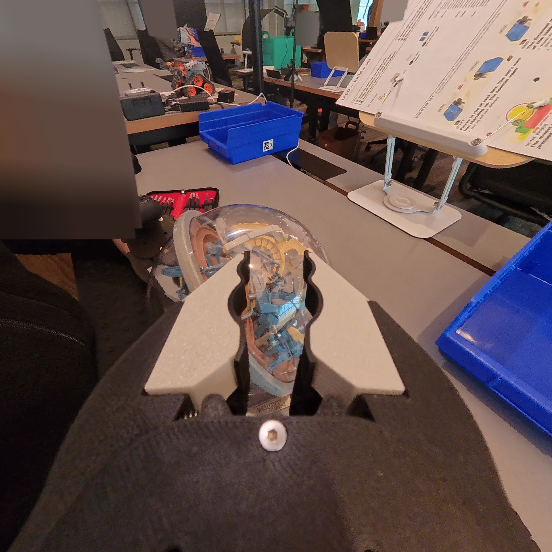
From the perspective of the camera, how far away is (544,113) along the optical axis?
335 millimetres

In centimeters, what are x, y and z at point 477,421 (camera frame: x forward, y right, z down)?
(26.3, 22.9, 16.5)

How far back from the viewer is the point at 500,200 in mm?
1197

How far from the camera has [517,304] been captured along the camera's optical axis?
0.37m

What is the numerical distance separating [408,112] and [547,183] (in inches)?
43.77

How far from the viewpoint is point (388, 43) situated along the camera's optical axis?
0.50 meters

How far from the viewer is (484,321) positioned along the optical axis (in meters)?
0.35

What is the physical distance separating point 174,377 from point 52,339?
29.0 cm

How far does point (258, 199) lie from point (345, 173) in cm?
29.1

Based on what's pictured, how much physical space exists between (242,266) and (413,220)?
1.745ft

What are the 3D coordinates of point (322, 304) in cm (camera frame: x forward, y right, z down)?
(9.2, 1.9, 1.1)

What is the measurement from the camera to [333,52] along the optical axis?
1.85 meters

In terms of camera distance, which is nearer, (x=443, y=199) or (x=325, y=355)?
(x=325, y=355)

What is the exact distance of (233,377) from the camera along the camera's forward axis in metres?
0.07

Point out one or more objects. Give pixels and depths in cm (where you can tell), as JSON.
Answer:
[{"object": "clear maze ball", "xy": [254, 233]}, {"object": "grey table", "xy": [373, 268], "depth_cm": 42.7}]

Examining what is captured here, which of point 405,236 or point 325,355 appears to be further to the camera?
point 405,236

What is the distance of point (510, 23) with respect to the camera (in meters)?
0.38

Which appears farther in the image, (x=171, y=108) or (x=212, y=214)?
(x=171, y=108)
